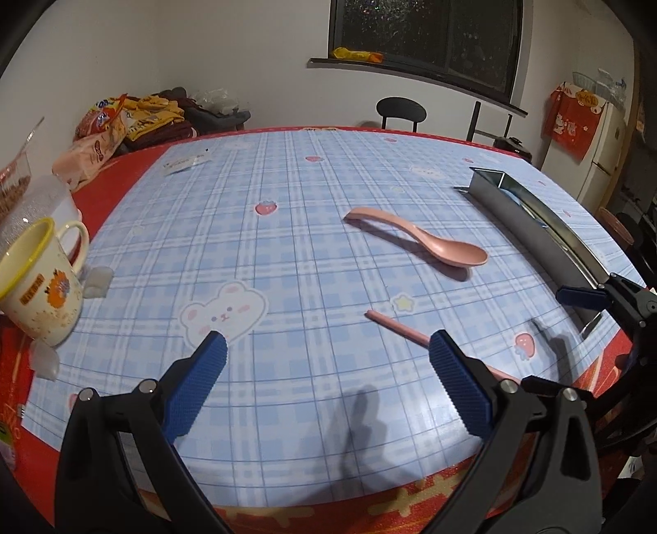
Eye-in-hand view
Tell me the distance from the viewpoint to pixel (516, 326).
17.1 centimetres

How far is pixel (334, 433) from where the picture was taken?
11.8 centimetres

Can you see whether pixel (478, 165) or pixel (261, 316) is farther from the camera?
Pixel (478, 165)

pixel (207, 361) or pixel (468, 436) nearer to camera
Pixel (207, 361)

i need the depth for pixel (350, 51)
91.6 centimetres

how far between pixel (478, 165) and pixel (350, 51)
97.2 centimetres

